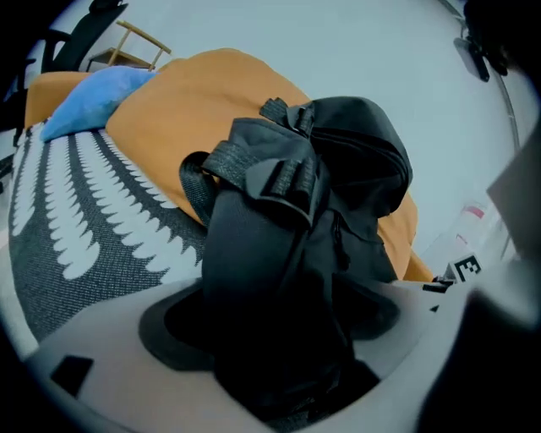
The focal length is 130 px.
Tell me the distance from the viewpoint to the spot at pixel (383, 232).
Around 29.9 cm.
